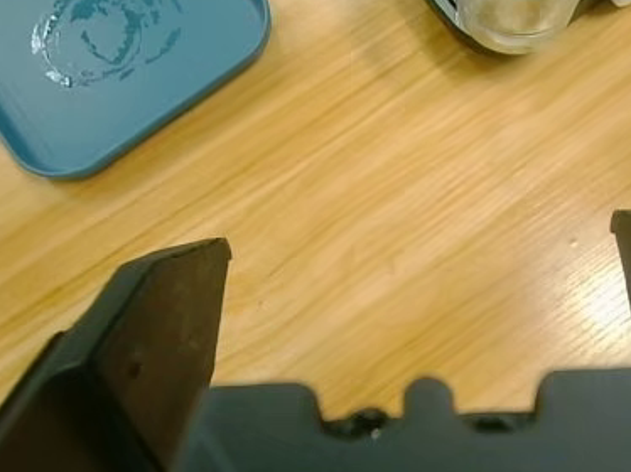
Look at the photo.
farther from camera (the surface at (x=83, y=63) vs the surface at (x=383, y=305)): the surface at (x=83, y=63)
